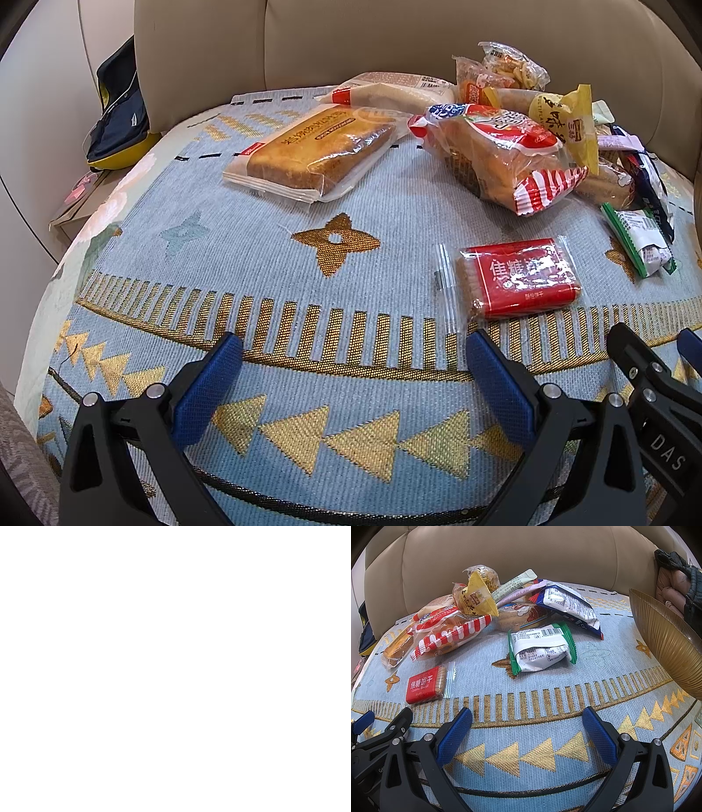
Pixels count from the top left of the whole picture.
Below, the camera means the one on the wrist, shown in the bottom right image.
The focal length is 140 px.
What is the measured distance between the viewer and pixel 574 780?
6.8 cm

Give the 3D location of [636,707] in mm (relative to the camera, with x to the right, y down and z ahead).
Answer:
(110, 37, 98)

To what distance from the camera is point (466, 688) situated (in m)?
0.12

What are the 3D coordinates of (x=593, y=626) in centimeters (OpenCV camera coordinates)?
(9.1, -5.8, 15.9)

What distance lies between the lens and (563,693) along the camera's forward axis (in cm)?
11.6

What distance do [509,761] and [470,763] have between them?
3.1cm

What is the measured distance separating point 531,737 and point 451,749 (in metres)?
0.06

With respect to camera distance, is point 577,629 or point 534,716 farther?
point 577,629

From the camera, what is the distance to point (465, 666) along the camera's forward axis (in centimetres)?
14.2

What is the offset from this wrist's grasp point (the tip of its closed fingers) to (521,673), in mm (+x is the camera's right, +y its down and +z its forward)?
(-6, -33, 2)

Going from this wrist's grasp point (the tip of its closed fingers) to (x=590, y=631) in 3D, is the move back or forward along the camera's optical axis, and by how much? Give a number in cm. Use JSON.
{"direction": "forward", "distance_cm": 3.9}

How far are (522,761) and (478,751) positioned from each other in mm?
35

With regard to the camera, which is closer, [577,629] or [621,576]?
[577,629]

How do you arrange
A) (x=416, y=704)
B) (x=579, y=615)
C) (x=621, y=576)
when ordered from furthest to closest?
(x=621, y=576), (x=579, y=615), (x=416, y=704)

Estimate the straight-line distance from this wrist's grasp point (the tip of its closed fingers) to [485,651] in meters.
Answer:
0.08

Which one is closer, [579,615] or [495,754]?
[495,754]

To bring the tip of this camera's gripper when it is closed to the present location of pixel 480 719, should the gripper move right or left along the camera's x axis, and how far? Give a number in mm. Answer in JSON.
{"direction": "left", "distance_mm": 40}

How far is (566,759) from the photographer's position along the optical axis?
0.08m

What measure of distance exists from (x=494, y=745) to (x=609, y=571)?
1.616 feet

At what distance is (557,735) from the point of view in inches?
3.67

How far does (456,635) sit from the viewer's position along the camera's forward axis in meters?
0.14

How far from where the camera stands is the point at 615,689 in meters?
0.11

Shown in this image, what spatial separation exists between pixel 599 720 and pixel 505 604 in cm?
17.0

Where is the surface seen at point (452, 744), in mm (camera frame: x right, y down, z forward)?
(-48, 48, 69)

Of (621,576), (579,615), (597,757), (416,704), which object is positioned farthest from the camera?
(621,576)

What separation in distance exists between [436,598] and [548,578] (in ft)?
1.01

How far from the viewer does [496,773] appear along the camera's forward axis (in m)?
0.07
